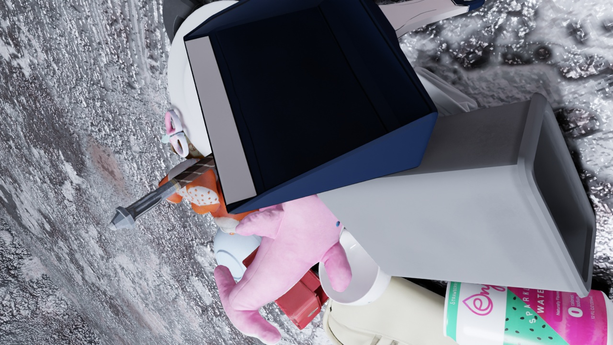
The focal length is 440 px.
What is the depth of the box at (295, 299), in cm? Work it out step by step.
Endpoints: (257, 248), (317, 314)
Real size ≈ 14.7 cm
Size in pixels = sqrt((317 - 257)^2 + (314 - 248)^2) = 89 px
Depth = focal length * real size / size in pixels = 440 * 14.7 / 89 = 72.7 cm
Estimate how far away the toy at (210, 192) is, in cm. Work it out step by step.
Endpoints: (169, 170), (234, 230)
Real size ≈ 14.6 cm
Size in pixels = sqrt((234 - 169)^2 + (230 - 170)^2) = 88 px
Depth = focal length * real size / size in pixels = 440 * 14.6 / 88 = 73.0 cm
